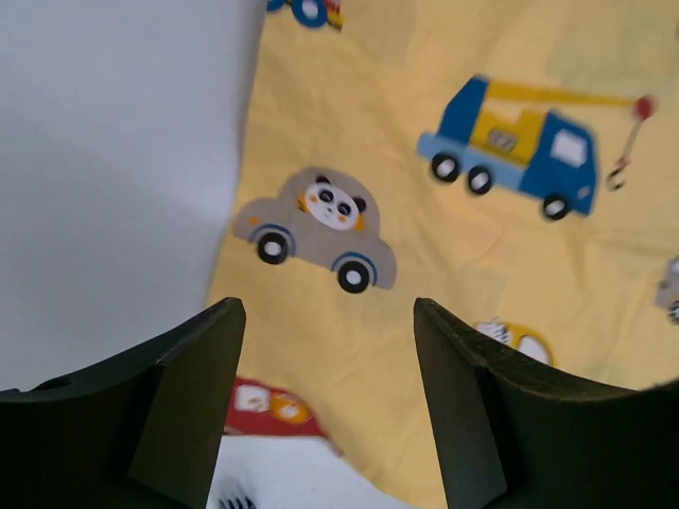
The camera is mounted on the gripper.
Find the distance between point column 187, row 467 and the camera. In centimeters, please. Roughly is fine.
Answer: 10 centimeters
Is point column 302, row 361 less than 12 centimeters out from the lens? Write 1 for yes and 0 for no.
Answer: 0
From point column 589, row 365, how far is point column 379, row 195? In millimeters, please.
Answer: 186 millimeters
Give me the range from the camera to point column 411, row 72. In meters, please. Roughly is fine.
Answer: 0.22 meters
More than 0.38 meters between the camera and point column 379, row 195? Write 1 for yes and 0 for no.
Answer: 0
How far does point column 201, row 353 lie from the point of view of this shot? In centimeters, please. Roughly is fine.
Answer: 11 centimeters
